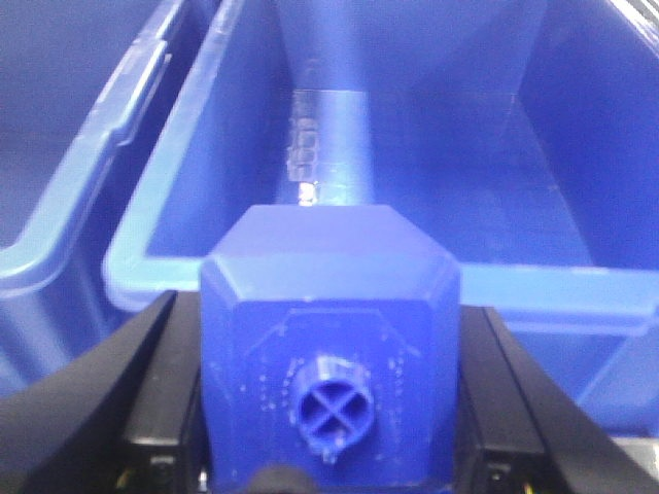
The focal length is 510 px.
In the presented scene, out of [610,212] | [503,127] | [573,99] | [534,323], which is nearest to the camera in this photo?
[534,323]

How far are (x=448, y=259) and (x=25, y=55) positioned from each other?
1.824 feet

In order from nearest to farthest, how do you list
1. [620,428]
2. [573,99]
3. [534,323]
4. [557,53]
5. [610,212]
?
1. [534,323]
2. [620,428]
3. [610,212]
4. [573,99]
5. [557,53]

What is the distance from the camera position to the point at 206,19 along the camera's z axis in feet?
1.606

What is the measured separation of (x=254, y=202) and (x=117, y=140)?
0.580 ft

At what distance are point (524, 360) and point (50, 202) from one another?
24.5 centimetres

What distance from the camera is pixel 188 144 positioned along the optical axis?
0.294 metres

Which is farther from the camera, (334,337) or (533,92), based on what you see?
(533,92)

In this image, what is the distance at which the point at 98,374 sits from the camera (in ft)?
0.257

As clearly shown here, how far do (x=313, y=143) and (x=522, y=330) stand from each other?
15.42 inches

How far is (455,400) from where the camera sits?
0.280 feet

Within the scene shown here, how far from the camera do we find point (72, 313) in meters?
0.269

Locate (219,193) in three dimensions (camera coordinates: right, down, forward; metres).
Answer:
(-0.071, -0.022, 0.359)

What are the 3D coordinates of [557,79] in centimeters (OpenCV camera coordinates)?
(24.9, -15.2, 53.6)

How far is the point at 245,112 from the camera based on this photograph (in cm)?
44.7

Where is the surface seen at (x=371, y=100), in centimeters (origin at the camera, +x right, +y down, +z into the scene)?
(6.5, -15.7, 64.1)

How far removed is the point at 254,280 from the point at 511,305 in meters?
0.164

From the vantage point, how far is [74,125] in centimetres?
56.0

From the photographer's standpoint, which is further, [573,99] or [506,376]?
[573,99]

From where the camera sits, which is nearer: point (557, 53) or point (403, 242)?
point (403, 242)

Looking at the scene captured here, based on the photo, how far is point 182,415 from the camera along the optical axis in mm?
79

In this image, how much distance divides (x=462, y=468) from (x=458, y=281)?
0.029 m

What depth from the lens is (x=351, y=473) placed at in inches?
3.18
